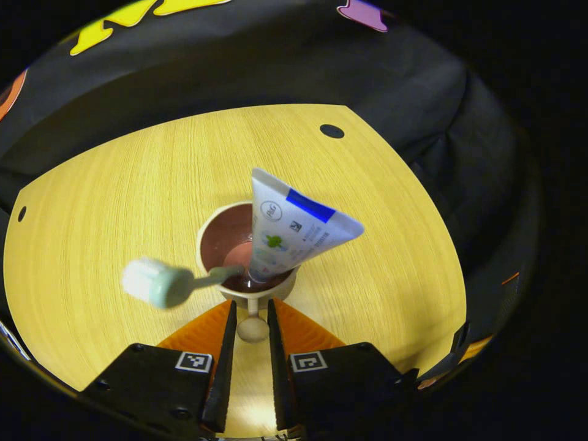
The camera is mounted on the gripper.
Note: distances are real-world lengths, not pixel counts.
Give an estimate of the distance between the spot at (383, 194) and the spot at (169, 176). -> 0.436 metres
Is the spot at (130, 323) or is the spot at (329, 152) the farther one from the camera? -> the spot at (329, 152)
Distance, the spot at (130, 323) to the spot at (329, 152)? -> 0.534 metres
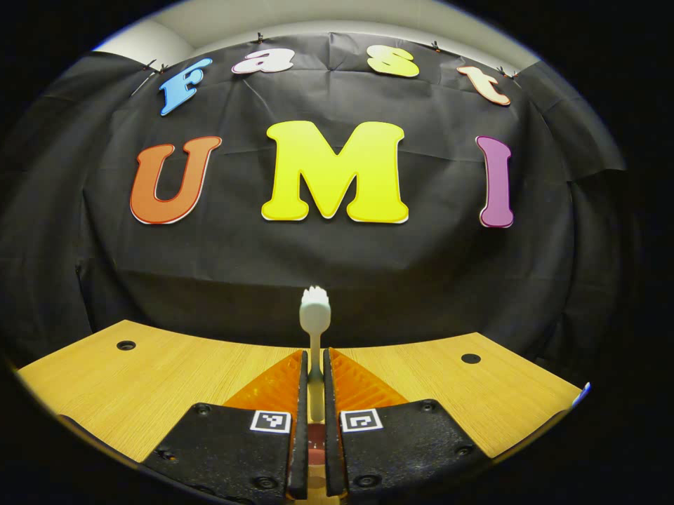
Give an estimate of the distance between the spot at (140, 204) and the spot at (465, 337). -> 1.003 metres
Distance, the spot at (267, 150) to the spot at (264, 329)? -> 0.490 metres
